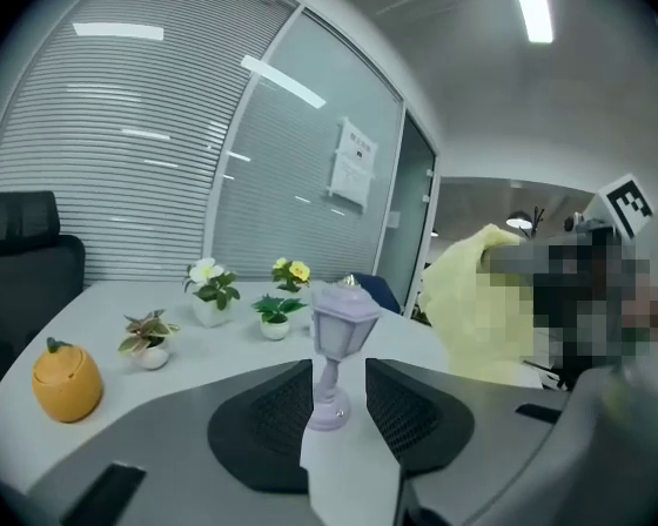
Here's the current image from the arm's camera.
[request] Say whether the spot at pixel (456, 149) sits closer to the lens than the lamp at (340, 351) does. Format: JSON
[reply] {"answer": false}
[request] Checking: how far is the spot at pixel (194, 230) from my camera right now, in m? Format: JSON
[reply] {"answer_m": 0.582}
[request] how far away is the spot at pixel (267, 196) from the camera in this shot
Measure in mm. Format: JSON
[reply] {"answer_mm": 754}
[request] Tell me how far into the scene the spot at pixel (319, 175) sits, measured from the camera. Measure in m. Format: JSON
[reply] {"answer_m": 0.899}
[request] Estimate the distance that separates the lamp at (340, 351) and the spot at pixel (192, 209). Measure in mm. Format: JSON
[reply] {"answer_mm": 715}
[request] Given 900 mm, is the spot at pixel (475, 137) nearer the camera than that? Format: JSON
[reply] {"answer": false}
